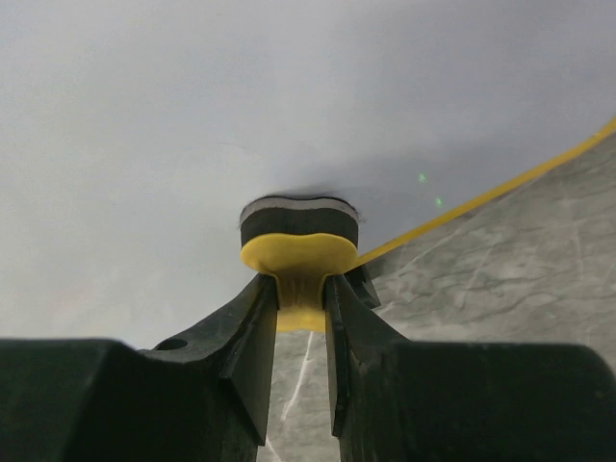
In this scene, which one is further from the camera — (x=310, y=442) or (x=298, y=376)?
(x=310, y=442)

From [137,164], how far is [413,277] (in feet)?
0.475

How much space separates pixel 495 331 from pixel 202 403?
0.201 m

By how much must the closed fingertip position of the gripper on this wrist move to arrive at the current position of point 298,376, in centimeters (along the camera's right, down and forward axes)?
(-0.5, 7.5, 9.1)

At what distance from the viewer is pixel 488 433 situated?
1.17 inches

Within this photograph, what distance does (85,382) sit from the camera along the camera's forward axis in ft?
0.107

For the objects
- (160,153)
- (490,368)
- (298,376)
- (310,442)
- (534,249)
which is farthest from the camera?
(310,442)

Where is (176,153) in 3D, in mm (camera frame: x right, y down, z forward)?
(-52, -28, 140)

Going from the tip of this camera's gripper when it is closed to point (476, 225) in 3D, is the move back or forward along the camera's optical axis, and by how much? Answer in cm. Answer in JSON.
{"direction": "forward", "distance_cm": 4.1}

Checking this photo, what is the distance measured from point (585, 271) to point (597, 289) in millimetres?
14

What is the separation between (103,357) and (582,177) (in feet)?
0.678

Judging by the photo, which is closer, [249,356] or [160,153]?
[249,356]

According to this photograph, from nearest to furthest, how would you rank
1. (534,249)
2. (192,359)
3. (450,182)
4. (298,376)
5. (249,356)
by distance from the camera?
(192,359), (249,356), (450,182), (534,249), (298,376)

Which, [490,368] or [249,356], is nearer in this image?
[490,368]

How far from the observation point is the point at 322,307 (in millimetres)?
146

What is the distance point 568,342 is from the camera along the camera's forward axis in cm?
21.4

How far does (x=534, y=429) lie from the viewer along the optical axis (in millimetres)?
30

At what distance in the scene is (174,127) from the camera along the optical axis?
132mm

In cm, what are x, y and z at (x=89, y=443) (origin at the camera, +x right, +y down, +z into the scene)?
(-2.0, 1.9, 3.3)

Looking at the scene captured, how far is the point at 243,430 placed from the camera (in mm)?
84

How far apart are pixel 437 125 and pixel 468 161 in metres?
0.022

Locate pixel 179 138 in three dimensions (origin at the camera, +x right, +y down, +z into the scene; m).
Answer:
(-0.049, -0.033, 0.135)

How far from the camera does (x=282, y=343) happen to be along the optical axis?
0.755 ft

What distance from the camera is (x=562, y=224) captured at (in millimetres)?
187

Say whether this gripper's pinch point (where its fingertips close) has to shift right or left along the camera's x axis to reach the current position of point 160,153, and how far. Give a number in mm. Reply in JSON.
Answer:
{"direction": "left", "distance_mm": 52}

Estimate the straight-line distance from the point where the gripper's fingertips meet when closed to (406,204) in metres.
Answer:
0.059

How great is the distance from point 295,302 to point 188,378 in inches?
3.84
